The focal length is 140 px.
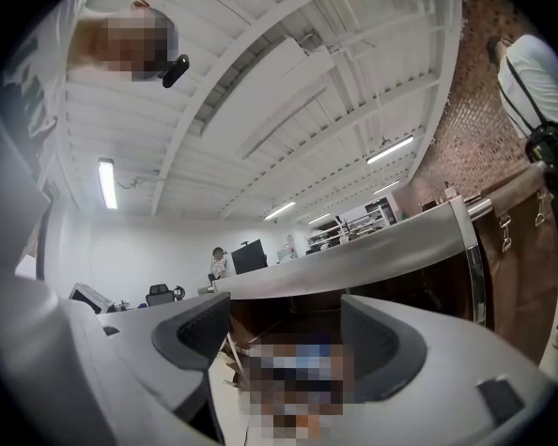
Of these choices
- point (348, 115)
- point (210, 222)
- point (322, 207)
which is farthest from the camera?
point (322, 207)

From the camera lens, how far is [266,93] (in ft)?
3.644

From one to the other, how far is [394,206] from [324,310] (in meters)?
4.671

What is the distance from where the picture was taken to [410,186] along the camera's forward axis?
339.6 centimetres

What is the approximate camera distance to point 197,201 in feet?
10.264

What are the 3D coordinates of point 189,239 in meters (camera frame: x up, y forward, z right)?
(-0.410, 3.150, -2.203)

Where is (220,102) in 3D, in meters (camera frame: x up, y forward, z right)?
(1.272, 1.180, -0.629)

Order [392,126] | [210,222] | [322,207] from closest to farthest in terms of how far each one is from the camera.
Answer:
[392,126], [210,222], [322,207]

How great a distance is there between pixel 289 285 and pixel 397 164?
17.706 feet

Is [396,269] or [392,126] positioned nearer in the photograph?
[396,269]

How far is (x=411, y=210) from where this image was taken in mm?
3374

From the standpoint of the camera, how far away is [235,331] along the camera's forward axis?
0.499 meters

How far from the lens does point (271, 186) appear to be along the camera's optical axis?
354.2 centimetres

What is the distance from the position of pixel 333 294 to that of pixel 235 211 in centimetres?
398.4

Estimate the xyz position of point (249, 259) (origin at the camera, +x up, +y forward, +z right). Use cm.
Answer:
(-89.2, 335.5, -72.3)

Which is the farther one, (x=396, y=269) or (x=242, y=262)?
(x=242, y=262)

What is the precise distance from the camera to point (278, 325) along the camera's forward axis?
637 mm

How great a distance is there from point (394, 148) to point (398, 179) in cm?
204.7

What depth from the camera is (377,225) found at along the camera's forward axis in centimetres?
407.0

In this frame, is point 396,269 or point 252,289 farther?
point 252,289

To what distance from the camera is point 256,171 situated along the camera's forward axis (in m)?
2.810

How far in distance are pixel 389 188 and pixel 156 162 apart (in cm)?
594.1

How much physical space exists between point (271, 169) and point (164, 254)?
117.51 inches
